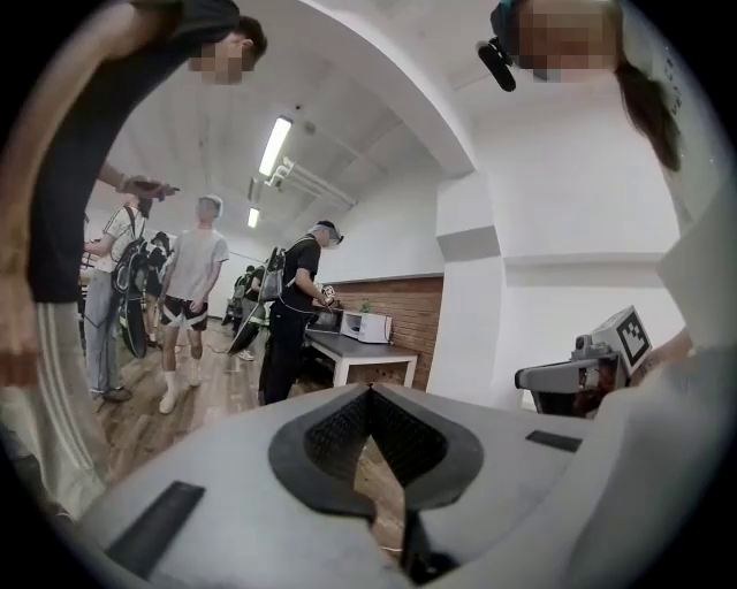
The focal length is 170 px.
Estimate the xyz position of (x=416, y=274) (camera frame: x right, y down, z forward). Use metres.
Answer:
(0.448, -0.176, 1.570)

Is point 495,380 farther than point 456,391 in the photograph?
No

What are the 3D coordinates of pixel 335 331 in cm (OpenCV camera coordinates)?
(-34.3, 41.1, 179.6)

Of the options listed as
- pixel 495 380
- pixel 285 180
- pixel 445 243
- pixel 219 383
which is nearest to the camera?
pixel 495 380

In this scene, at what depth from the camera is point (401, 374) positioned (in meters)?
1.57

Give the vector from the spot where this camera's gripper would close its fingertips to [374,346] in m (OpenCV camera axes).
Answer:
(0.050, 0.407, 1.334)

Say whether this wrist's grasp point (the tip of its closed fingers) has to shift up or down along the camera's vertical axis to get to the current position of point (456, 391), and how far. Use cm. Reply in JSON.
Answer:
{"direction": "down", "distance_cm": 60.0}

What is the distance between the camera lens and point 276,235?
5608mm

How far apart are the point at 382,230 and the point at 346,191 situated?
1.55 metres

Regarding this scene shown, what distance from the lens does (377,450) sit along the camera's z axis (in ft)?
3.43

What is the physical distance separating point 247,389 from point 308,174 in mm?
2945

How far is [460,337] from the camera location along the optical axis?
107.2cm

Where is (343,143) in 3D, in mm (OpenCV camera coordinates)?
(-322, -1997, 1868)

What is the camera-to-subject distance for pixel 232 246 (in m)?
4.76

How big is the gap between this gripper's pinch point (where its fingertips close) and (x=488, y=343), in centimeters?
112.2

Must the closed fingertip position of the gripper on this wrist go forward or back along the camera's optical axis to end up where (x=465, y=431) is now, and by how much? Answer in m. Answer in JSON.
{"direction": "back", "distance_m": 0.061}

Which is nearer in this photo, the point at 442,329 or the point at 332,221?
the point at 442,329

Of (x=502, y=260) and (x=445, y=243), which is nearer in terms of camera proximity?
(x=502, y=260)

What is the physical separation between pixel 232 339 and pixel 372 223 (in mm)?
3627

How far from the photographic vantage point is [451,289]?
1.20m

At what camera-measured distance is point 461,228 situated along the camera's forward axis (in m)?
1.06

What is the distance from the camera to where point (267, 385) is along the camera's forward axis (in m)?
1.11

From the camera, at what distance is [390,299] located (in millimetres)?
1925

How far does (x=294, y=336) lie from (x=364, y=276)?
3.951 feet

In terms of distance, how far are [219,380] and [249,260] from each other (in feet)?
16.17

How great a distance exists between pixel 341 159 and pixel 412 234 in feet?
6.16

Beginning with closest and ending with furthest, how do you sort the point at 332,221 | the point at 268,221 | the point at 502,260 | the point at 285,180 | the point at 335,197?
1. the point at 502,260
2. the point at 285,180
3. the point at 335,197
4. the point at 332,221
5. the point at 268,221
